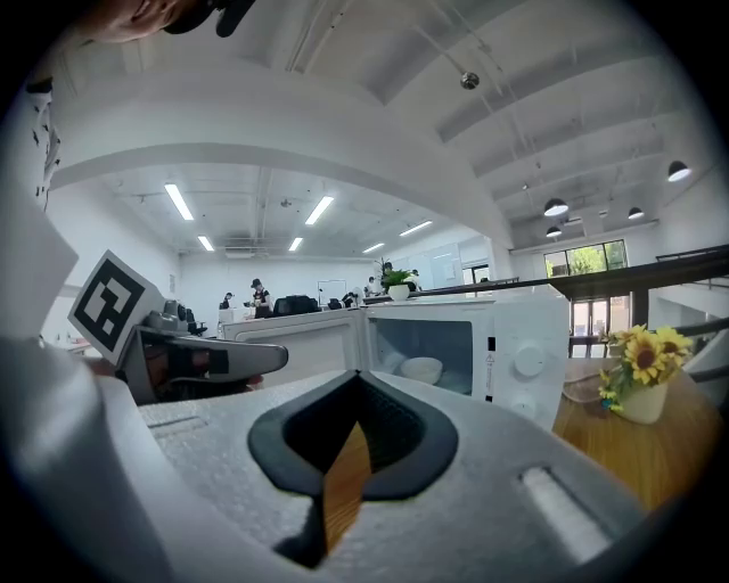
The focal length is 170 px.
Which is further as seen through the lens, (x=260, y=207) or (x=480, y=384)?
(x=260, y=207)

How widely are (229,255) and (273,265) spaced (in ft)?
4.723

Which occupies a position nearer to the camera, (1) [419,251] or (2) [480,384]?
(2) [480,384]

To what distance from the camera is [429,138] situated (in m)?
2.183

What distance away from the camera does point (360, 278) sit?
5384mm

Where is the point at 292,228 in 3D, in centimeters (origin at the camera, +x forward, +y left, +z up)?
(442.8, 197.9, 169.0)

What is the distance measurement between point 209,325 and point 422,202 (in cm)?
605.0

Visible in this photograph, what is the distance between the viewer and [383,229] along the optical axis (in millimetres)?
5040

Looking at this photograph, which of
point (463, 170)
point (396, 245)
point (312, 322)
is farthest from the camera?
point (396, 245)

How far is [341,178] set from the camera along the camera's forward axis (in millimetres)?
1432

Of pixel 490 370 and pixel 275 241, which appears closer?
pixel 490 370

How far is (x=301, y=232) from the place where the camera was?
468.9cm

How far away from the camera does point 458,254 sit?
4347 millimetres

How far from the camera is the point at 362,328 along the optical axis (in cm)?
46.3

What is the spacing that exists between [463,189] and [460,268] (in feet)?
7.543

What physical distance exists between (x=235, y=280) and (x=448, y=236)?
20.997 ft

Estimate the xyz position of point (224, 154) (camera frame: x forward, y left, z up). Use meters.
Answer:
(0.843, 1.000, 0.975)

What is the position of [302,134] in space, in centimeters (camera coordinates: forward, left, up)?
(107.6, 49.7, 125.5)

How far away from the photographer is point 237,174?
89.26 inches

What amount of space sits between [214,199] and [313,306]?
343.1 cm

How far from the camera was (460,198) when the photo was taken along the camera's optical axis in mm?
2474

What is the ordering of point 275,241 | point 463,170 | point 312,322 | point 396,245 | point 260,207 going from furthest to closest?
point 396,245, point 275,241, point 260,207, point 463,170, point 312,322

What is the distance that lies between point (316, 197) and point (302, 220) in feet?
2.971
